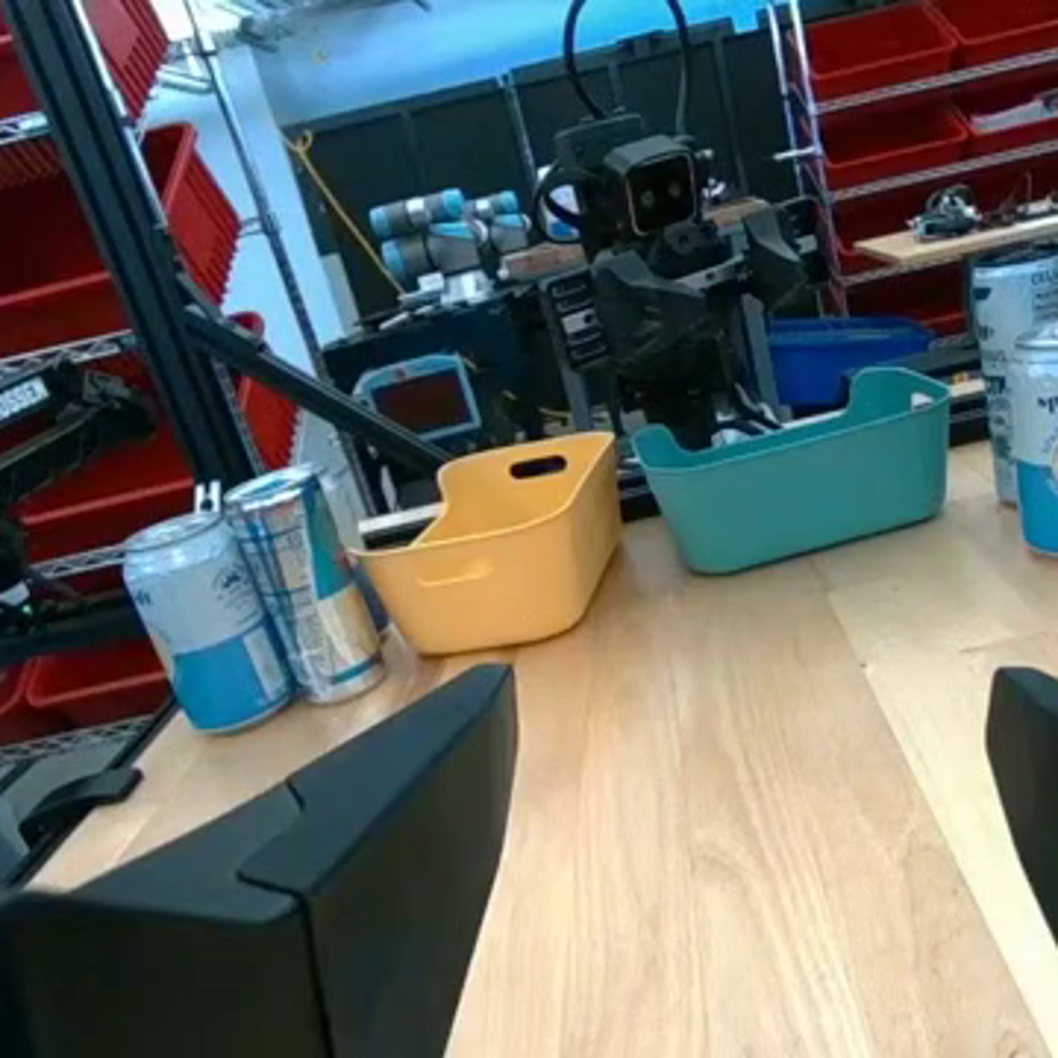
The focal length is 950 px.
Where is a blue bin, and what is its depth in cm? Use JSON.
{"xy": [771, 498], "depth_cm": 59.8}
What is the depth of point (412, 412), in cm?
277.1
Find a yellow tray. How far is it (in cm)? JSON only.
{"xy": [492, 586], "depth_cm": 56.4}
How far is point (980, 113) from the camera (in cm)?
352.1
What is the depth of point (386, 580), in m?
0.57
